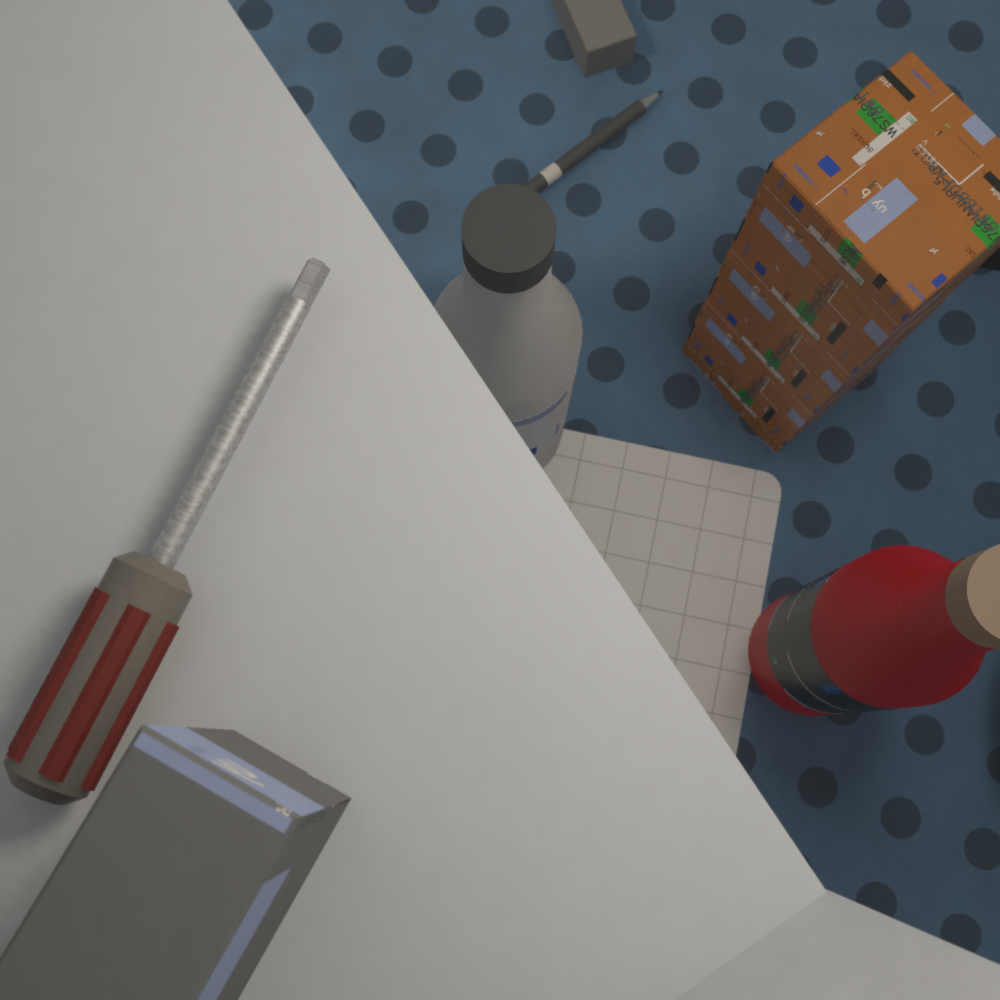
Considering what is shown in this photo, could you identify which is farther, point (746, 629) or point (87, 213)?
point (746, 629)

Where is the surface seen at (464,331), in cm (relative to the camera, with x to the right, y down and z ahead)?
(-1.3, -6.1, 42.3)

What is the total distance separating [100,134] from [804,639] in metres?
0.320

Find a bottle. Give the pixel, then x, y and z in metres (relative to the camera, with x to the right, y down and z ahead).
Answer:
(879,633), at (0.132, 0.046, 0.405)

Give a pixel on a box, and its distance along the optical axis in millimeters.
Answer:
(849, 249), 401 millimeters

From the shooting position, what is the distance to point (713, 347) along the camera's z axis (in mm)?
560

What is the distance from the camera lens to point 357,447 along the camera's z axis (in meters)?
0.259

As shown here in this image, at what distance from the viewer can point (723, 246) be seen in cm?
61.2

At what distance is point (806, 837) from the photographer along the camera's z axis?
550 mm

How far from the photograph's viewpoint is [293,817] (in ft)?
0.585

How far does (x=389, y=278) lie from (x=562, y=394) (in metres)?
0.212

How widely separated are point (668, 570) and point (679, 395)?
9.1cm

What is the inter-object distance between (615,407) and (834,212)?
207 millimetres

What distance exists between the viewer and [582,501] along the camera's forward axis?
0.583 metres

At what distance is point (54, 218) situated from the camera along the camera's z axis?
0.886 ft

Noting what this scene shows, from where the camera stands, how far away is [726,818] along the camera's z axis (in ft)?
0.798

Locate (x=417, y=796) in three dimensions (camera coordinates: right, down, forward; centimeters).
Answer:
(-1.7, 6.2, 24.4)

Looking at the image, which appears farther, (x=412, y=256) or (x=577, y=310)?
(x=412, y=256)

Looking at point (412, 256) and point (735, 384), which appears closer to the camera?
point (735, 384)
